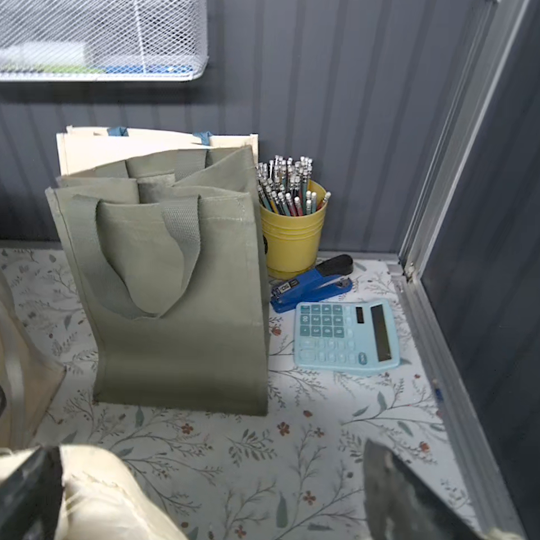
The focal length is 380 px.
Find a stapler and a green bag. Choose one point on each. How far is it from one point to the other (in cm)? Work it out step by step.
Stapler: at (324, 281), depth ≈ 64.3 cm
Green bag: at (155, 218), depth ≈ 39.3 cm
Offset in the image plane ≈ 26.0 cm
Depth offset = 64.3 - 39.3 = 25.0 cm
Straight-line distance = √(offset in the image plane² + depth offset²) = √(26.0² + 25.0²) = 36.1 cm
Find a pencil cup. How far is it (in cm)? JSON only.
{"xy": [290, 234], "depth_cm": 59.3}
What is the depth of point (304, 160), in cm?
62.0
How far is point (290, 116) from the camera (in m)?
0.60
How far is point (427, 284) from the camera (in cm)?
72.1
